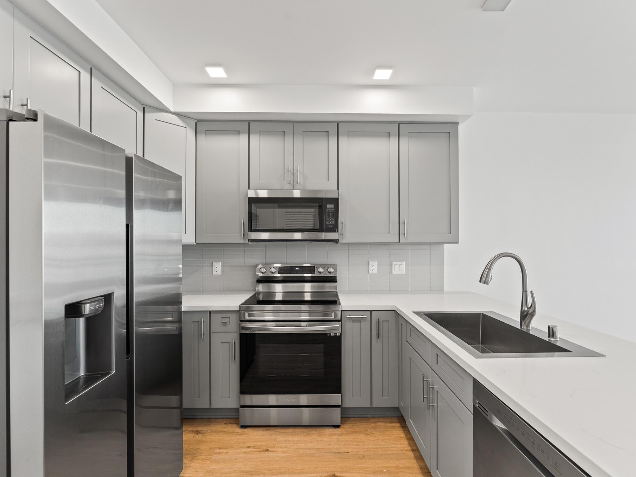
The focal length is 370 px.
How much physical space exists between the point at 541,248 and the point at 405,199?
1.40m

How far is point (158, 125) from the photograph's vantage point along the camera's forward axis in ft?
9.11

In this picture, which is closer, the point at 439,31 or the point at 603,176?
the point at 439,31

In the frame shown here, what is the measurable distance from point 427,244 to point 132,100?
101 inches

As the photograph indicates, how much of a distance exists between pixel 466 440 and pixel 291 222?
1.91 metres

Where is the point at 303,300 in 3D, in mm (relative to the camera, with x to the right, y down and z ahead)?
(-112, 498, 2935)

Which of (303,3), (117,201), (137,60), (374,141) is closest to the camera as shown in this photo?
(117,201)

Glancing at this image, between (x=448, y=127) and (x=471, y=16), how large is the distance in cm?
116

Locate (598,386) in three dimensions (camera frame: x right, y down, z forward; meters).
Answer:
(0.88, 0.46, 1.13)

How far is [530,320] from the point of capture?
1817 mm

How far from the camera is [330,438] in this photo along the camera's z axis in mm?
2491

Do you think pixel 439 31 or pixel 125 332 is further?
pixel 439 31

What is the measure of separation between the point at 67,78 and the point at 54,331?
1.36m

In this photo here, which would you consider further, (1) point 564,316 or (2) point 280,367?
(1) point 564,316

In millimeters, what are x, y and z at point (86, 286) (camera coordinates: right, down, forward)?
(-779, 161, 1260)

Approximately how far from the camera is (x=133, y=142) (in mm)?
2549

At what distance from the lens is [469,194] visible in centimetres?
331

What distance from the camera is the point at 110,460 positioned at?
1389mm

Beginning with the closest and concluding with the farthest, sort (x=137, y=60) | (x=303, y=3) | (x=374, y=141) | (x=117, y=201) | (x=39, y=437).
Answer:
(x=39, y=437), (x=117, y=201), (x=303, y=3), (x=137, y=60), (x=374, y=141)

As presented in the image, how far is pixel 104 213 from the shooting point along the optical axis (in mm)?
1366

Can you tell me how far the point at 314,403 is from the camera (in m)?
2.62

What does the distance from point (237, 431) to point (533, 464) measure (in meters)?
2.13

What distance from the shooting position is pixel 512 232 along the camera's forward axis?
10.9ft
